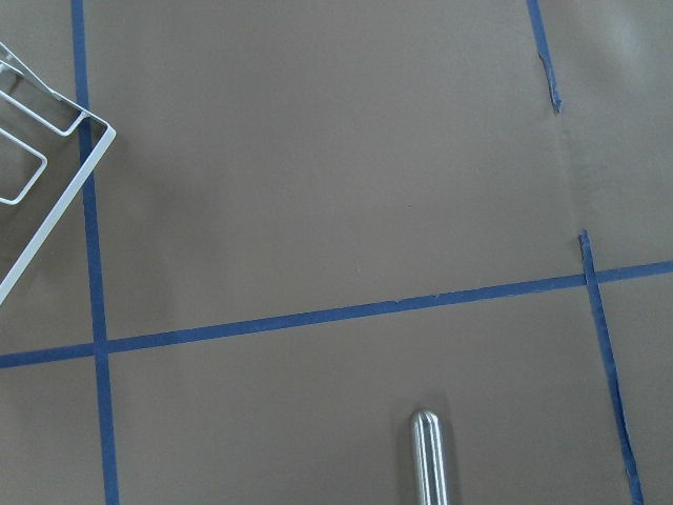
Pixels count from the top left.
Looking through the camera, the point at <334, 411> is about 38 cm away.
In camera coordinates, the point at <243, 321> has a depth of 39 cm.
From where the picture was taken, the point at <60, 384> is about 37 cm away.
